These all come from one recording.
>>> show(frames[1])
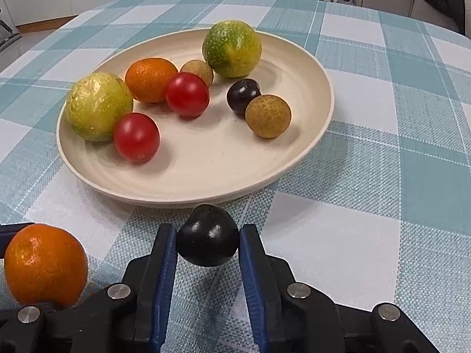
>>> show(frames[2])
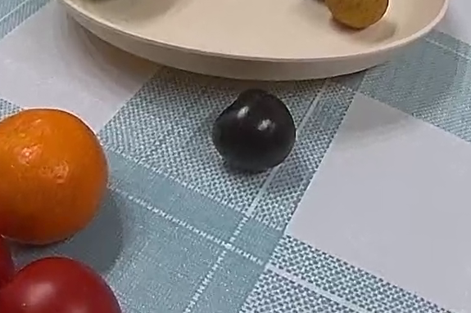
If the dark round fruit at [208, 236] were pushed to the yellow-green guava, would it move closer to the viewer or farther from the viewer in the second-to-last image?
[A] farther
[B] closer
A
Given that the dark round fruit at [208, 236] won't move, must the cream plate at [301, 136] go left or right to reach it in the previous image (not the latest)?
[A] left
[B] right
A
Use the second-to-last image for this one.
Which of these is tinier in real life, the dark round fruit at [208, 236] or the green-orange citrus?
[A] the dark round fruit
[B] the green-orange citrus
A
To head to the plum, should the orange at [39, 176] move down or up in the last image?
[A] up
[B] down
A
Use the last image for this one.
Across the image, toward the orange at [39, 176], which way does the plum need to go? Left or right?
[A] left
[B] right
A
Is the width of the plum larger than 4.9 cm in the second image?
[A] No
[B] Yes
A
